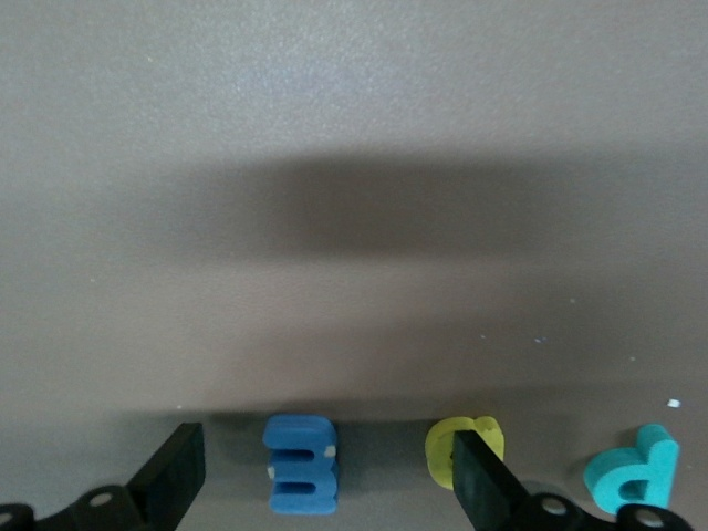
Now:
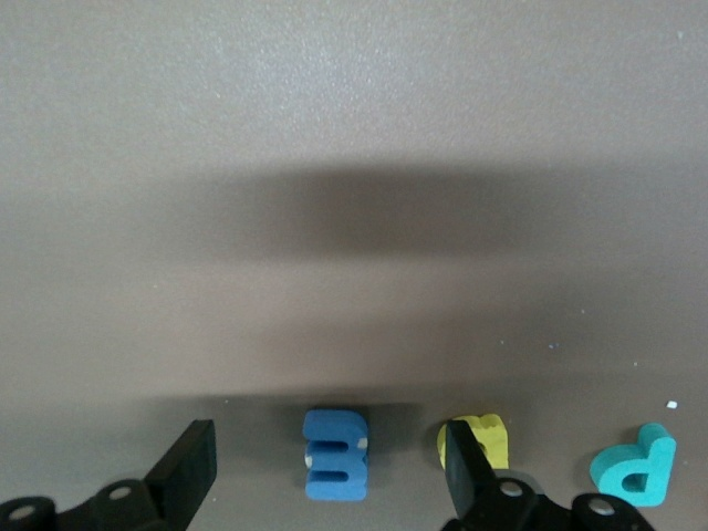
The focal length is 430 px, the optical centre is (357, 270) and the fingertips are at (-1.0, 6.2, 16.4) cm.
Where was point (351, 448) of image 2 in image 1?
[317, 457]
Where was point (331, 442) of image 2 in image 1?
[294, 451]
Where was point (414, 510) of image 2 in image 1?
[392, 523]
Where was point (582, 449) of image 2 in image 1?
[575, 454]
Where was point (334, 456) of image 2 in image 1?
[299, 466]
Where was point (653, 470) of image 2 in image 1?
[653, 476]
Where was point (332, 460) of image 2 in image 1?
[297, 470]
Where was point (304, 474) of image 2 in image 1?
[268, 485]
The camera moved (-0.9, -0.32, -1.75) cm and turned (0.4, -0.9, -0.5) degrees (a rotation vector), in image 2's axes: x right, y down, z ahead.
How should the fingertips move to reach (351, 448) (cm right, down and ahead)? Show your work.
Match in image 1: (317, 457)
Lens distortion: small
Corrected for the turn = (317, 457) rotated by (-0.4, 0.9, 0.5) degrees = (322, 460)
Shift in x = 322 − 351 = -29 px
Pixels from centre = 322 − 357 = -35 px
Depth = (focal length × move right − pixels from centre × move ahead) ÷ shift = (430 × (-0.9) − (-35) × (-1.75)) ÷ (-29) = (-387 − 61.25) ÷ (-29) = -448.25 ÷ (-29) = 15.5 cm
Right of the camera = (x − centre x) × depth ÷ focal length = (351 − 357) × 15.5 ÷ 430 = -0.2 cm
Down from the camera = (y − centre y) × depth ÷ focal length = (448 − 270) × 15.5 ÷ 430 = 6.4 cm
Offset = (right, down, depth) − fingertips = (-0.2, 6.4, 15.5) − (-1.0, 6.2, 16.4) = (0.8, 0.2, -0.9) cm
Between the fingers? yes
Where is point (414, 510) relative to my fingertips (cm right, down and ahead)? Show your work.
Match in image 1: (392, 523)
Lens distortion: small
Corrected for the turn = (392, 523) rotated by (-0.4, 0.9, 0.5) degrees = (397, 528)
Shift in y = 528 − 510 = 18 px
Pixels from centre = 528 − 270 = 258 px
Depth = (focal length × move down − pixels from centre × move ahead) ÷ shift = (430 × (-0.32) − 258 × (-1.75)) ÷ 18 = (-137.6 − (-451.5)) ÷ 18 = 313.9 ÷ 18 = 17.4 cm
Right of the camera = (x − centre x) × depth ÷ focal length = (414 − 357) × 17.4 ÷ 430 = 2.3 cm
Down from the camera = (y − centre y) × depth ÷ focal length = (510 − 270) × 17.4 ÷ 430 = 9.7 cm
Offset = (right, down, depth) − fingertips = (2.3, 9.7, 17.4) − (-1.0, 6.2, 16.4) = (3.3, 3.5, 1.0) cm
Between the fingers? no
